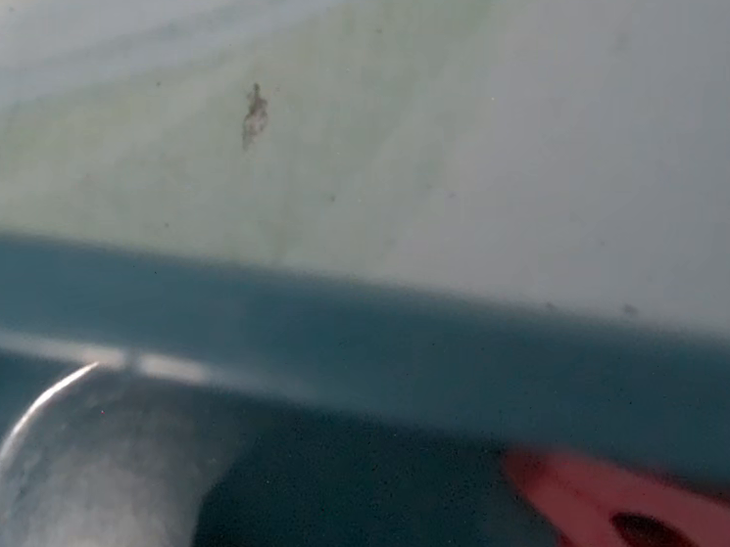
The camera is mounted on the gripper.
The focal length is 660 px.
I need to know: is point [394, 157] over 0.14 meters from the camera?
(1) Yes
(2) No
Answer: (2) No
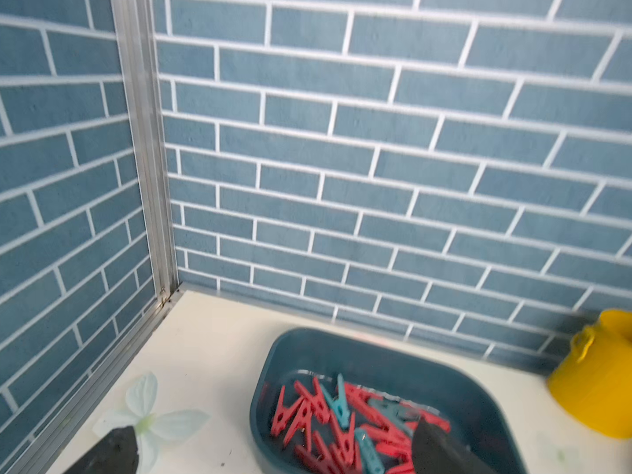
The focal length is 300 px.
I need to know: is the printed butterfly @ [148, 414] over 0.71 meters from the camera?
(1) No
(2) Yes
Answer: (1) No
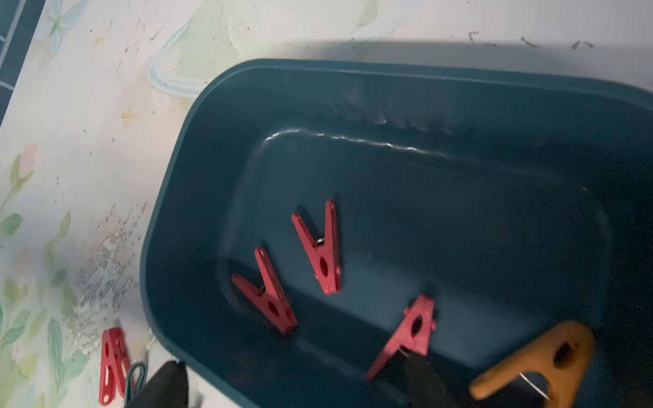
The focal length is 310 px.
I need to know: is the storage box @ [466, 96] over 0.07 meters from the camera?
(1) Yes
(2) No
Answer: (1) Yes
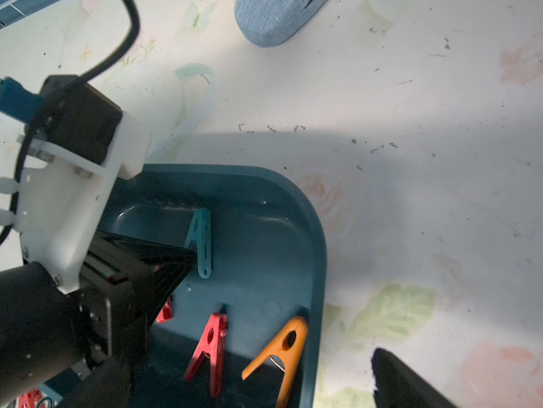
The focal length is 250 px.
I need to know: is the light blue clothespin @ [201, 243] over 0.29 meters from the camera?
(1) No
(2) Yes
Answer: (1) No
